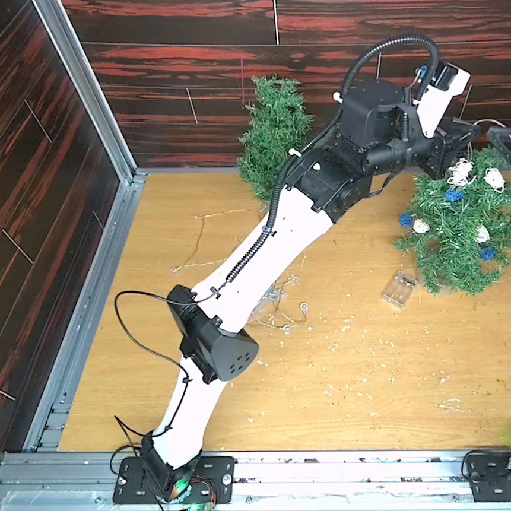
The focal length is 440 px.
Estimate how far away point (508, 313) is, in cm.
95.4
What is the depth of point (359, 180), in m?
0.521
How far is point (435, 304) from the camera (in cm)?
96.4
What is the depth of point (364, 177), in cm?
52.4
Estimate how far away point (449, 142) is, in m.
0.551
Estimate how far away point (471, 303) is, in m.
0.959
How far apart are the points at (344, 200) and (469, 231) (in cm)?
36.1
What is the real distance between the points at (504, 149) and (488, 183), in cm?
12.1
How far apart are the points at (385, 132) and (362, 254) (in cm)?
57.3
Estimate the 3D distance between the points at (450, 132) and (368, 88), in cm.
12.8
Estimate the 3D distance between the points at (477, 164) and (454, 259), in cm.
17.2
